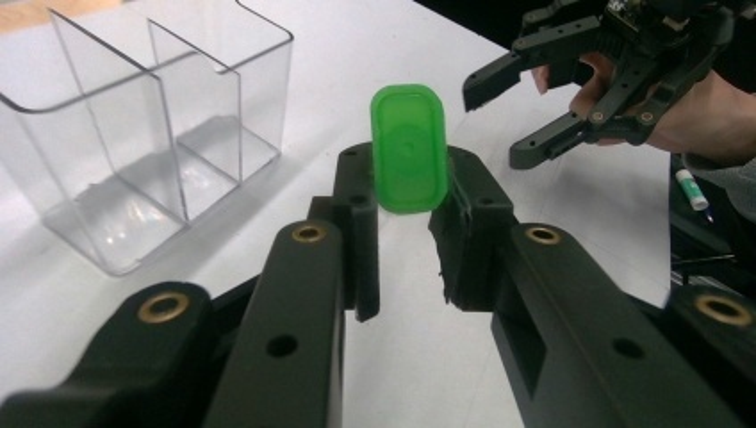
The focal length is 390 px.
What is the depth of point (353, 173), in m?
0.101
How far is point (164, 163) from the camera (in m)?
0.172
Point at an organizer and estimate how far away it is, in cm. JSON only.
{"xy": [143, 82], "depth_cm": 13.6}
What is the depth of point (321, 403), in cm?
4.6
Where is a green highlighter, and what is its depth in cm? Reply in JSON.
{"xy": [410, 161], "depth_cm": 9.3}
